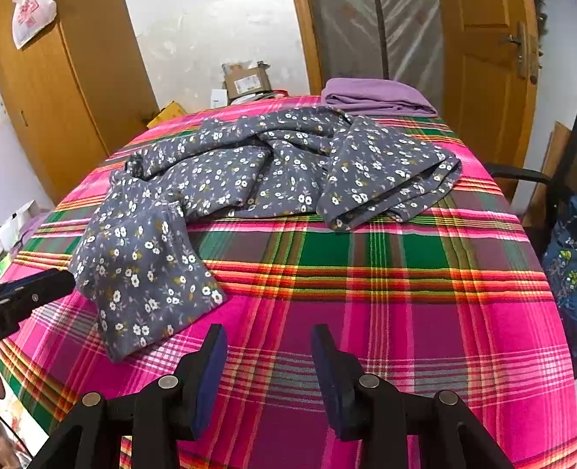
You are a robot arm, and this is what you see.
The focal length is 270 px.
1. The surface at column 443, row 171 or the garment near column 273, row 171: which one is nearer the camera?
the surface at column 443, row 171
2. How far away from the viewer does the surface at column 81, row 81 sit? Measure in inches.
32.2 in
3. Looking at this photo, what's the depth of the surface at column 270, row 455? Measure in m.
0.100 m
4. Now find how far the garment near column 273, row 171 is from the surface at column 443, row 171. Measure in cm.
18.7 cm
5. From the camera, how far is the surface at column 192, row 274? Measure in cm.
20.0 cm
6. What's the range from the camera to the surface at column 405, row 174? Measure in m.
0.220 m
